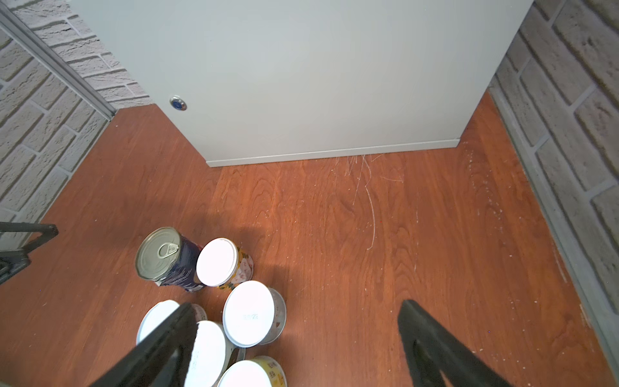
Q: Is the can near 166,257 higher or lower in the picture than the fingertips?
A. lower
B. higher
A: B
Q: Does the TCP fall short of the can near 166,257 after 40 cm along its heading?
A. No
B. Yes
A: A
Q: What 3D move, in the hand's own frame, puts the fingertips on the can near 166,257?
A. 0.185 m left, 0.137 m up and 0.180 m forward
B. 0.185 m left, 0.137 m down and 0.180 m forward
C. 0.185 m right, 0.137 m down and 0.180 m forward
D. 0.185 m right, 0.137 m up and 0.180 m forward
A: B
